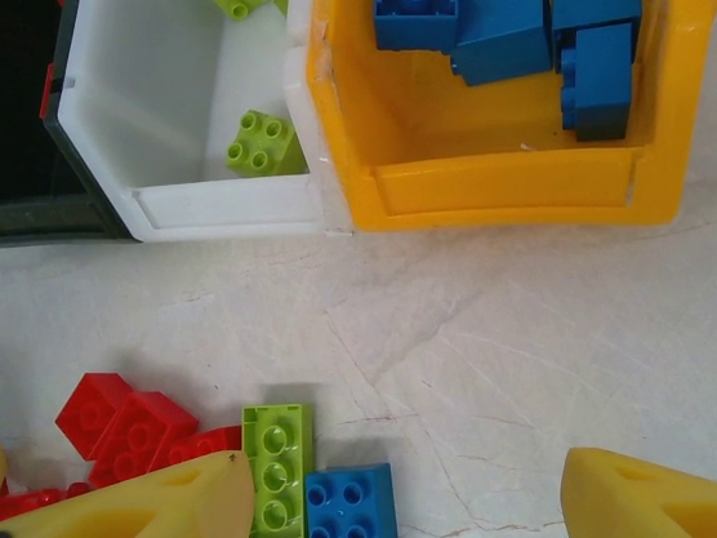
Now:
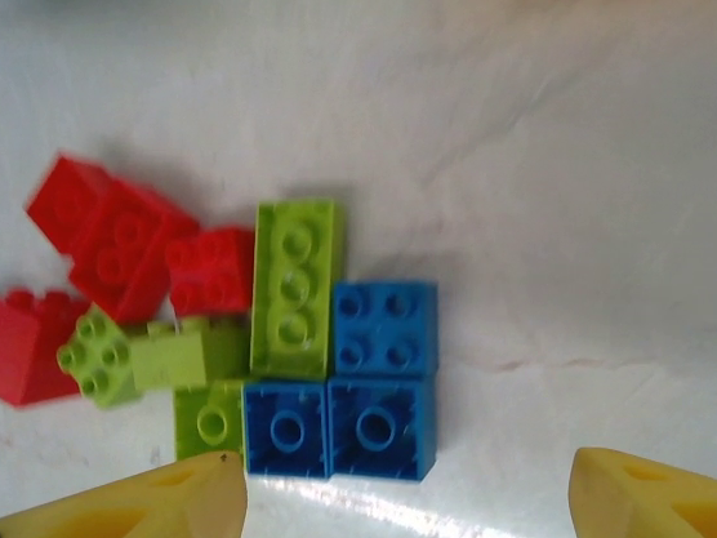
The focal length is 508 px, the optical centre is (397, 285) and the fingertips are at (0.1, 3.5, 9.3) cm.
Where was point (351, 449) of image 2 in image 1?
out of view
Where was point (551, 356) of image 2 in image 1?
[486, 523]
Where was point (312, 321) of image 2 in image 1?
[291, 505]
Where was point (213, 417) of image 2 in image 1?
out of view
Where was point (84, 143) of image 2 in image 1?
[105, 356]
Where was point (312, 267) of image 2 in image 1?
[288, 459]
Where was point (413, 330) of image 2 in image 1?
[368, 513]
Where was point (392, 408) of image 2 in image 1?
out of view
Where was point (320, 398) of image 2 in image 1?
out of view
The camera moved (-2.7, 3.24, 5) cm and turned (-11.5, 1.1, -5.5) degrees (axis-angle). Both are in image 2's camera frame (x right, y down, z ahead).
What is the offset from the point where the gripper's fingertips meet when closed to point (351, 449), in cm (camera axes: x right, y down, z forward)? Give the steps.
Match in image 1: out of view, so can't triangulate
Depth by eye ≈ 17.0 cm
Right of the camera = (x − centre x) × depth / focal length = (351 − 397) × 17.0 / 508 = -1.5 cm
Down from the camera = (y − centre y) × depth / focal length = (449 − 285) × 17.0 / 508 = 5.5 cm
From the fingertips = (right, down, depth) − fingertips = (-1.5, 5.5, 17.0) − (0.1, 3.5, 9.3) = (-1.6, 2.0, 7.7) cm
Would closing now pinch that exact spot? no
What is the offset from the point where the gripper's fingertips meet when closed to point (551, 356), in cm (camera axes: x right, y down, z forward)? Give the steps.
Match in image 1: (486, 523)
Lens distortion: small
Without the rotation = (486, 523) rotated by (11.5, -1.1, 5.5) degrees = (453, 414)
Parallax in x = 453 − 551 = -98 px
Pixels from centre = 453 − 397 = 56 px
Depth = (focal length × move right − pixels from centre × move ahead) / parallax = (508 × (-2.7) − 56 × 5) / (-98) = (-1371.6 − 280) / (-98) = -1651.6 / (-98) = 16.9 cm
Right of the camera = (x − centre x) × depth / focal length = (551 − 397) × 16.9 / 508 = 5.1 cm
Down from the camera = (y − centre y) × depth / focal length = (356 − 285) × 16.9 / 508 = 2.4 cm
From the fingertips = (right, down, depth) − fingertips = (5.1, 2.4, 16.9) − (0.1, 3.5, 9.3) = (5.0, -1.1, 7.6) cm
Would closing now pinch that exact spot? no
